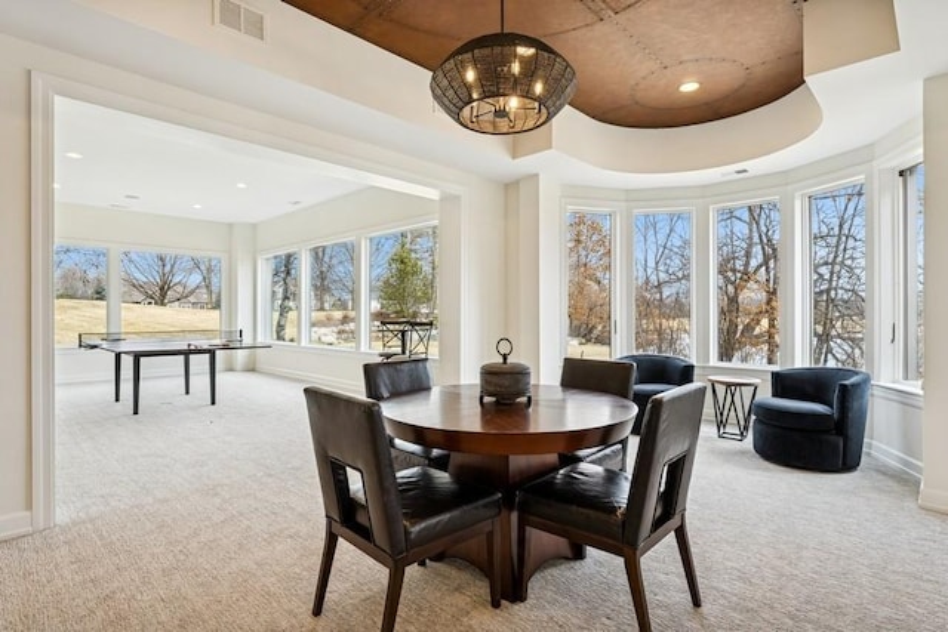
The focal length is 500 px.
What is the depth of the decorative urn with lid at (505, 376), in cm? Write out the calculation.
Opposite edges: (505, 336), (505, 403)
Real size ~ 32.3 cm
Size in the image = 403 - 336 = 67 px
Distance = focal length * real size / size in the image = 500 * 32.3 / 67 = 241.0 cm
